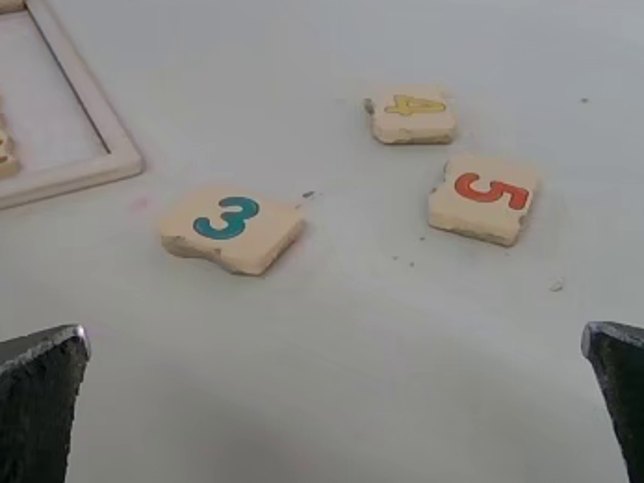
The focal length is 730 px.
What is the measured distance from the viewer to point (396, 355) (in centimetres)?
17.2

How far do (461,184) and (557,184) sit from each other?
3.3 centimetres

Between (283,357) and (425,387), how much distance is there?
0.034 meters

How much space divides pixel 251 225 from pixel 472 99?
0.114 meters

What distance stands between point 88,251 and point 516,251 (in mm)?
119

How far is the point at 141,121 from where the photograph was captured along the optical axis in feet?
0.847

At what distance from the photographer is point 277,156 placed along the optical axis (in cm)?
24.1

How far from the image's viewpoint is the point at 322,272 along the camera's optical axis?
19.6 cm

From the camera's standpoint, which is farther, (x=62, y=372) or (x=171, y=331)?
(x=171, y=331)

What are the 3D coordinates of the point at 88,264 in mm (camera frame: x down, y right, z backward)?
(6, -64, -196)

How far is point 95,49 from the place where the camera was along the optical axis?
0.304 m

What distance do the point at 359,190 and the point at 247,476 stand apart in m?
0.108

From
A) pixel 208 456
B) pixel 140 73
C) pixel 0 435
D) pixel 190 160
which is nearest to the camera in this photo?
pixel 0 435

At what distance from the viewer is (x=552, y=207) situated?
0.729ft

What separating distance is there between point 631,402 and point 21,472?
73 mm

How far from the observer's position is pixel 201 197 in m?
0.213

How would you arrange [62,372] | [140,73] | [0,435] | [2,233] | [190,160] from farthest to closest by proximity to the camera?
1. [140,73]
2. [190,160]
3. [2,233]
4. [62,372]
5. [0,435]

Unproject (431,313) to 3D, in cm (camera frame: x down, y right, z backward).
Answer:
(1.8, 2.7, -18.5)

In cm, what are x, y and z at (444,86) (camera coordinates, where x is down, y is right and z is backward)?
(-5.8, 4.5, -28.3)

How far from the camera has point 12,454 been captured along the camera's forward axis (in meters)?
0.072

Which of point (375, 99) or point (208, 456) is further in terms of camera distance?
point (375, 99)

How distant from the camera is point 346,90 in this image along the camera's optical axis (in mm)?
279

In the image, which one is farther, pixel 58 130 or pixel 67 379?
pixel 58 130
